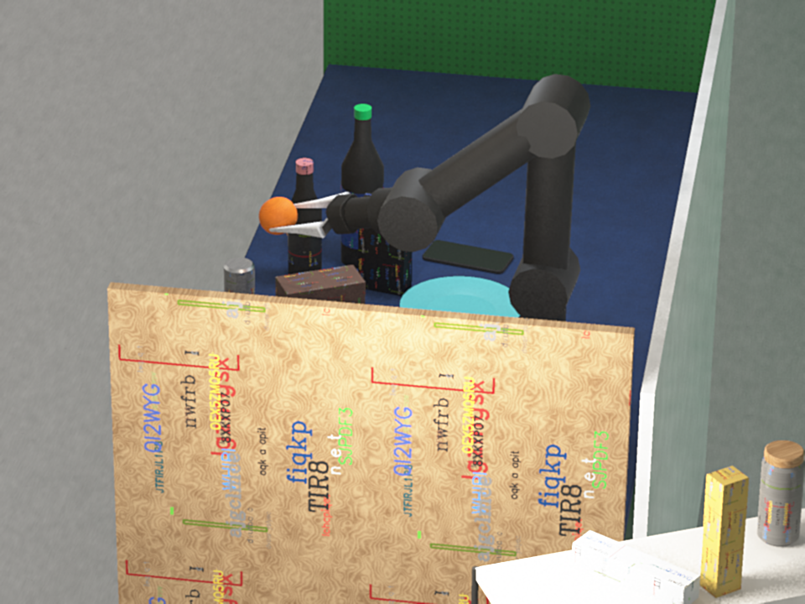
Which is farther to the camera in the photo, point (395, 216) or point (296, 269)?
point (296, 269)

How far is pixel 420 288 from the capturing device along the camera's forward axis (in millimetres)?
5804

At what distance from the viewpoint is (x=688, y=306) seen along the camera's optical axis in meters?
5.629

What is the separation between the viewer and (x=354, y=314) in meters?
4.857

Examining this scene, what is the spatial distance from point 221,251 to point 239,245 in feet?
0.168

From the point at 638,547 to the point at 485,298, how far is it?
4.071ft

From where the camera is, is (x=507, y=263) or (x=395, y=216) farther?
(x=507, y=263)

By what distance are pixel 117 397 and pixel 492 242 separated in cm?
119.1

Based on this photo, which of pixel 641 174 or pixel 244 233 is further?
pixel 244 233

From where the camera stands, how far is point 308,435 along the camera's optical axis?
497.0 centimetres

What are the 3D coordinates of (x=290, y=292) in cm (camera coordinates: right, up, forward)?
(-19.2, 1.7, 565.7)

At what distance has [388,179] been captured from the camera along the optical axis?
6.208 m

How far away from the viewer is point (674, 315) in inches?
205.31

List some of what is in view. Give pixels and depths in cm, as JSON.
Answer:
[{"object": "bottle", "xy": [301, 245], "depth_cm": 579.4}]

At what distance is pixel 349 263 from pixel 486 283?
258 millimetres

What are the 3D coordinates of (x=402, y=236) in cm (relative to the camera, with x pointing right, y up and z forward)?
(0.1, 10.6, 531.8)

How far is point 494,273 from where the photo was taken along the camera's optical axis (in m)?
5.881

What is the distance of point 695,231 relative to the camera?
566.7 centimetres
